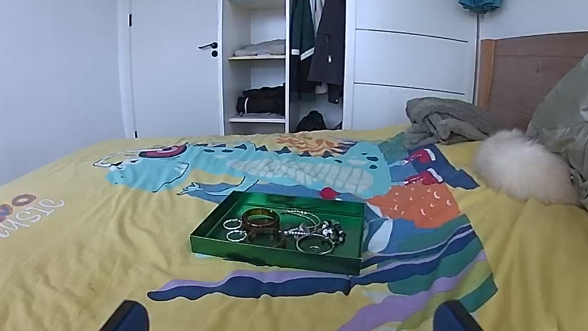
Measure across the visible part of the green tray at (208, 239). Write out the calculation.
Actual span ≈ 31.4 cm
Edge pixels: (201, 222), (362, 239)
Span in pixels = √((362 − 201)² + (239 − 222)²) = 162 px
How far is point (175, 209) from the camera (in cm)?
74.9
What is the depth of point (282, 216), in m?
0.733
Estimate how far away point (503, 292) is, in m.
0.355
